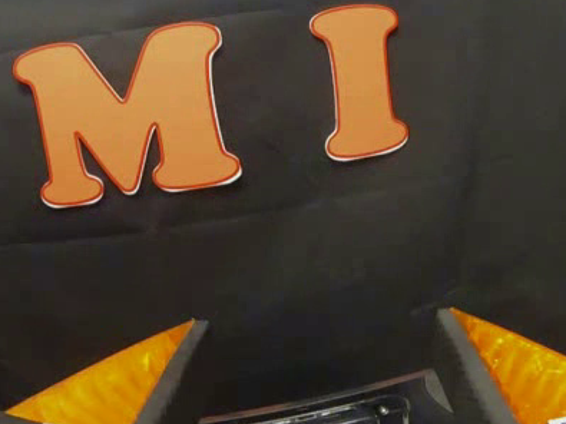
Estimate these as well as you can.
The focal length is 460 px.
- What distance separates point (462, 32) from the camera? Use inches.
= 32.4
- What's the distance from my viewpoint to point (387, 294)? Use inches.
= 37.2
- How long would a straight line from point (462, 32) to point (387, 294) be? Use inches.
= 25.5
